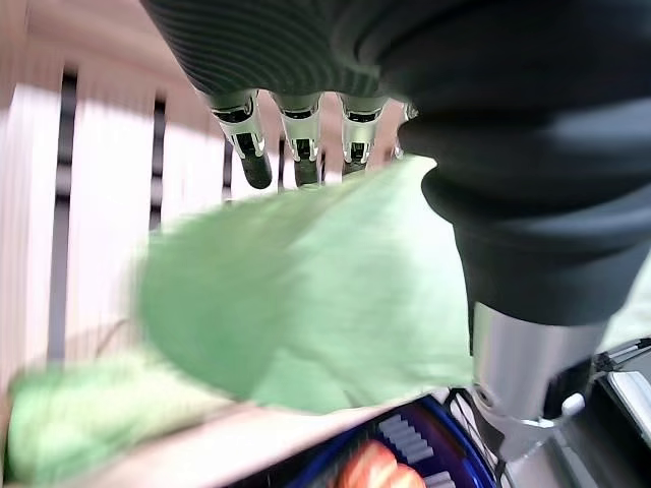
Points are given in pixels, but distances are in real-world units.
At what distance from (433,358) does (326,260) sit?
0.177 feet

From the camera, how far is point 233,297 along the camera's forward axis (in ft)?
0.374

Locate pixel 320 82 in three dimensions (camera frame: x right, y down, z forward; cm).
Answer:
(-0.3, -4.5, 8.0)

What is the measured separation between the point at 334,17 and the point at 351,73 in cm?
2.2

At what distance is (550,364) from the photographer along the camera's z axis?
7.2 cm

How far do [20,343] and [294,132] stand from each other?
0.328 meters

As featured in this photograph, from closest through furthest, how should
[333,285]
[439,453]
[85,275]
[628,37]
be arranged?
[628,37] → [333,285] → [85,275] → [439,453]

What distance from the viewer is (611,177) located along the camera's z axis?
4.8 centimetres

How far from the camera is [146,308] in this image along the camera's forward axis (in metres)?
0.118

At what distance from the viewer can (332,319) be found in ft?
0.377

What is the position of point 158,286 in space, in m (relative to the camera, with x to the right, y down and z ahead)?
(-0.064, 0.009, 0.117)

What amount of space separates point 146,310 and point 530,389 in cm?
12.4

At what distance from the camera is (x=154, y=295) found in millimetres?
117

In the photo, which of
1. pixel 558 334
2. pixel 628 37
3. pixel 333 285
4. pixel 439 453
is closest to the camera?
pixel 628 37

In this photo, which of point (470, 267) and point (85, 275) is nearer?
point (470, 267)

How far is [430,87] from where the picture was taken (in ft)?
0.177

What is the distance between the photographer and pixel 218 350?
115 mm

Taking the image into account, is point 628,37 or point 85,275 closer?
point 628,37

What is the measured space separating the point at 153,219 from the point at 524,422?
1.267 feet

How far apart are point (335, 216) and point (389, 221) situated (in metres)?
0.020

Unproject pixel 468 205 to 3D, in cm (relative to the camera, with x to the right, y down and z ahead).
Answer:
(2.6, -1.1, 6.2)

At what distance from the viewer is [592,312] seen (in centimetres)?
6.3

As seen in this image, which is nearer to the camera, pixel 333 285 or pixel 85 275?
pixel 333 285
